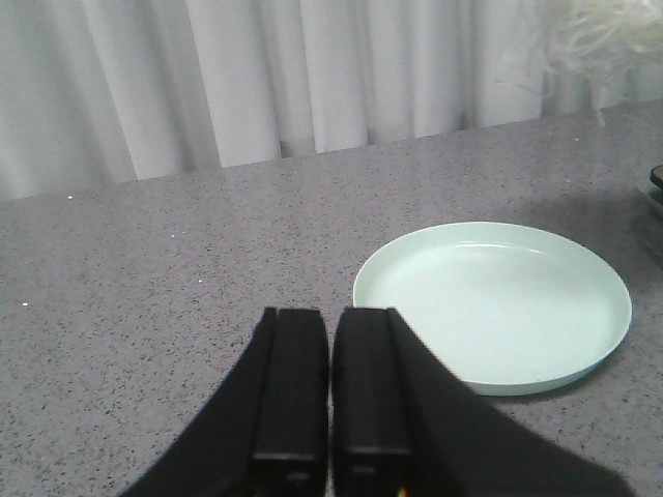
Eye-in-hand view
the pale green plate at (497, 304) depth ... 369 mm
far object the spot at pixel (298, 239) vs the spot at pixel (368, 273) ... The spot at pixel (298, 239)
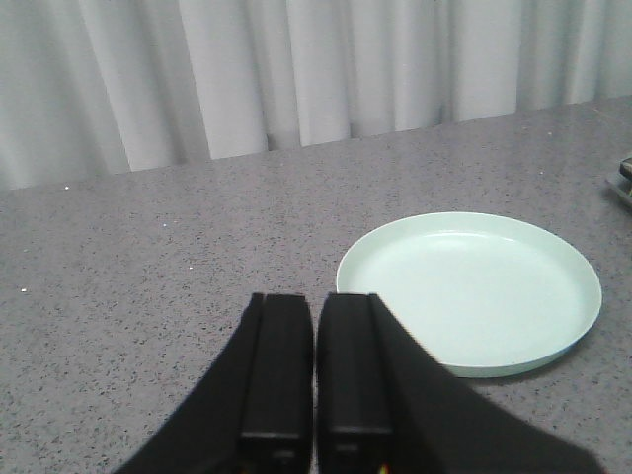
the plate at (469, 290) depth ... 370 mm
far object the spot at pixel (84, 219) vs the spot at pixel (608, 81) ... The spot at pixel (608, 81)
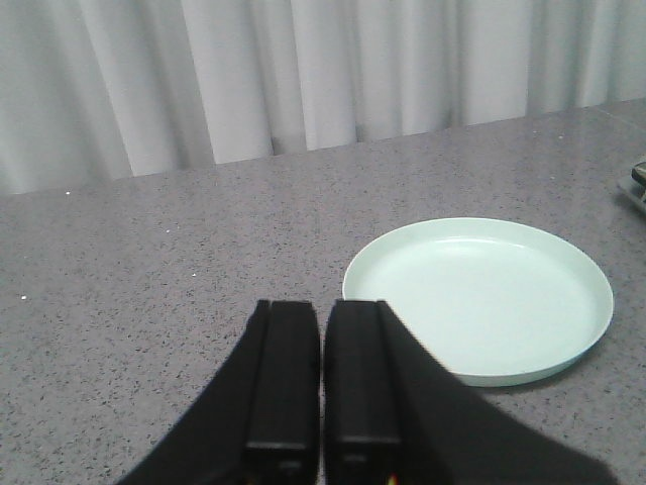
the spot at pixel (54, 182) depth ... 706 mm
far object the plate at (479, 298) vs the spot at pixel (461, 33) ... The spot at pixel (461, 33)
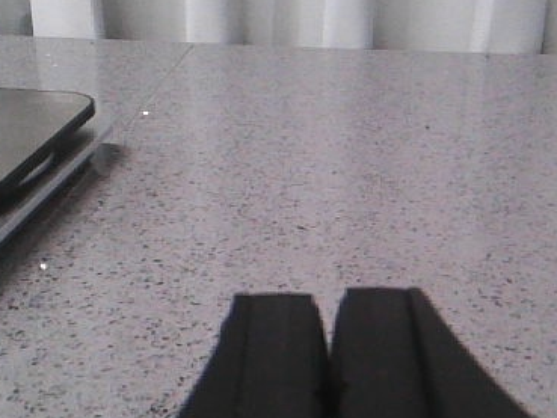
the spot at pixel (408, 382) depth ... 86 mm
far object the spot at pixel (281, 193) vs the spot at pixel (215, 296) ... The spot at pixel (281, 193)
